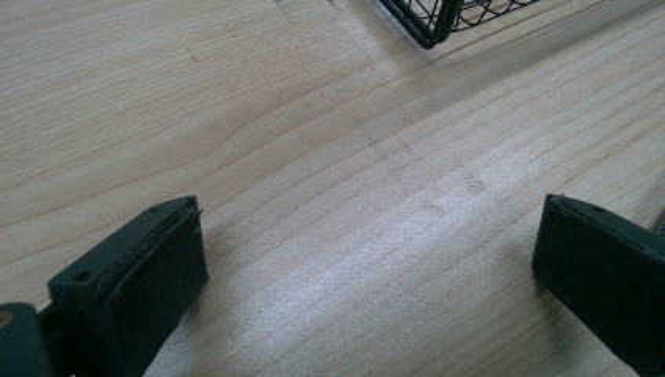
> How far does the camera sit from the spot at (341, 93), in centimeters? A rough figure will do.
Approximately 13 centimeters.
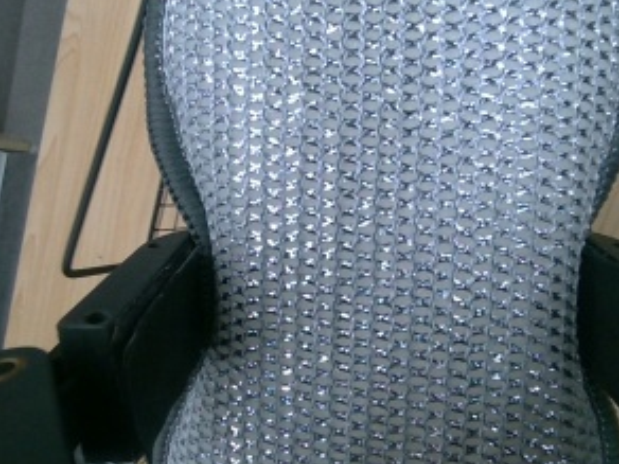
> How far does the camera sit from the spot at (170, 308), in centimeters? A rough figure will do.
Approximately 7 centimeters.
